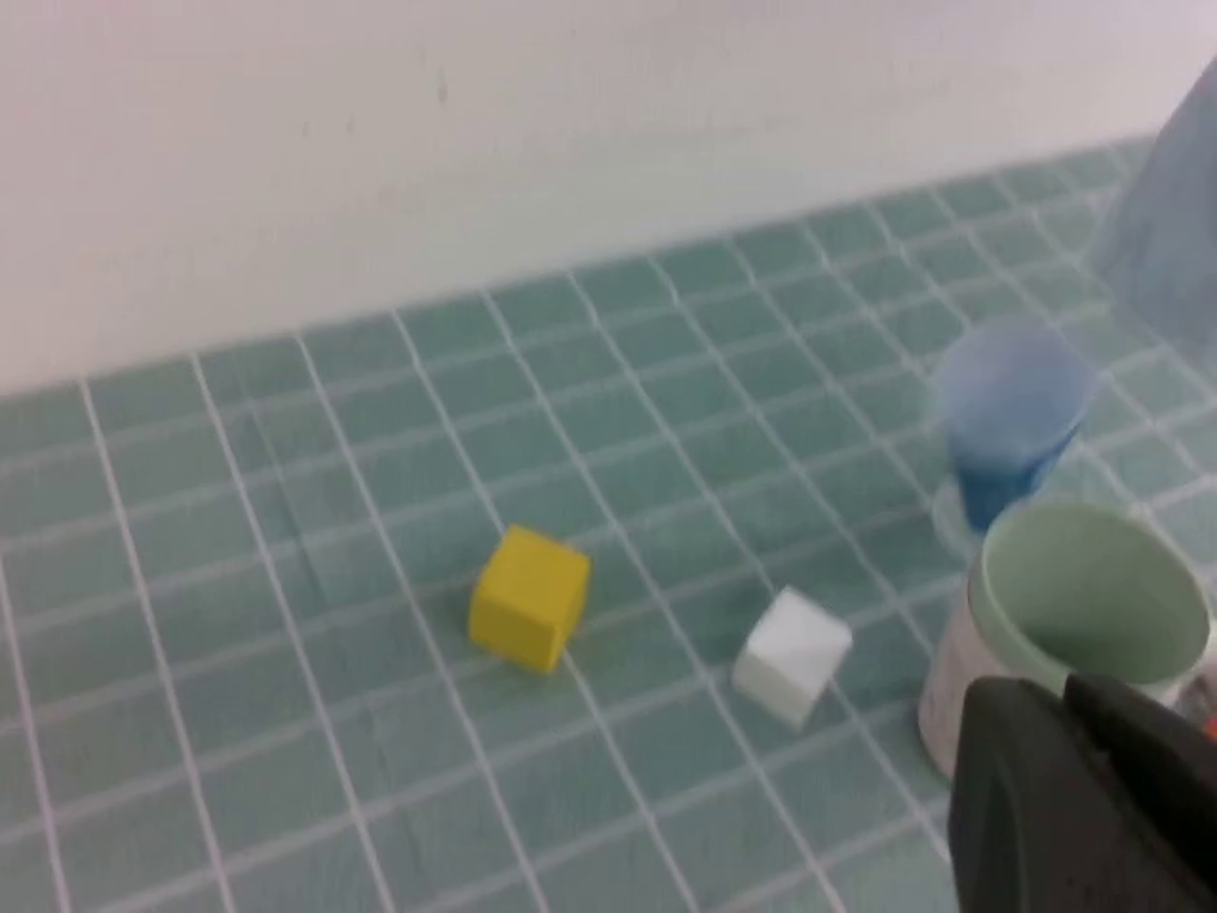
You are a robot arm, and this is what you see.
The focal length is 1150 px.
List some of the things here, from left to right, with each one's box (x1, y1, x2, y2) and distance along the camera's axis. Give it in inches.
- yellow cube: [470, 525, 591, 671], 17.4 in
- white cube: [732, 588, 852, 728], 17.8 in
- green ceramic mug: [918, 500, 1217, 776], 17.2 in

